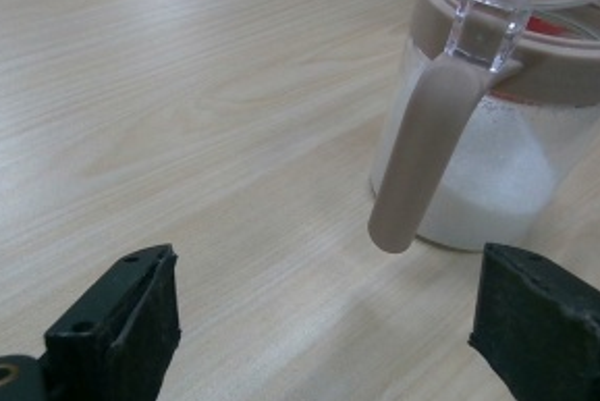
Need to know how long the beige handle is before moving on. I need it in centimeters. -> About 6.7 centimeters.
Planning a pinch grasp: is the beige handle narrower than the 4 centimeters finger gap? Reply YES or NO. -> YES.
